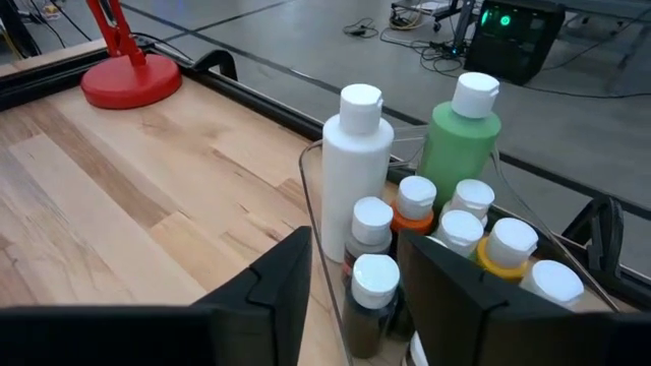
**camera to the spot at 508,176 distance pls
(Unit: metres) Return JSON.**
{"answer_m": 1.686}

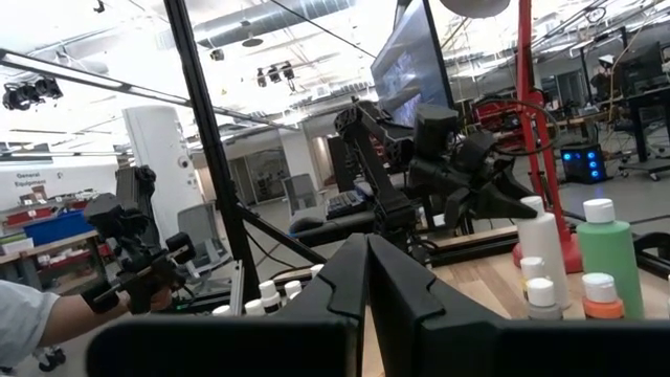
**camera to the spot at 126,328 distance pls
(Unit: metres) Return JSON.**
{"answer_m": 0.035}

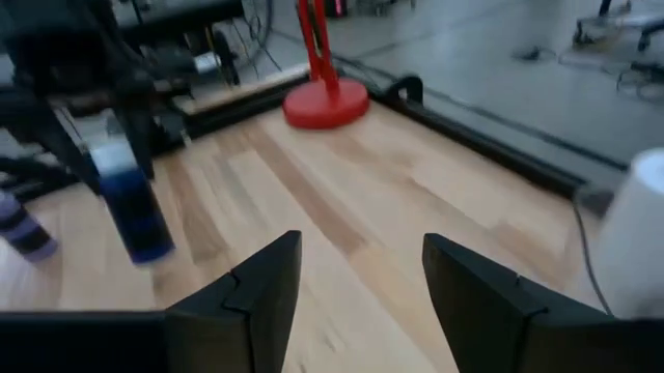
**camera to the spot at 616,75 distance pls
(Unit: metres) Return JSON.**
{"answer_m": 2.322}

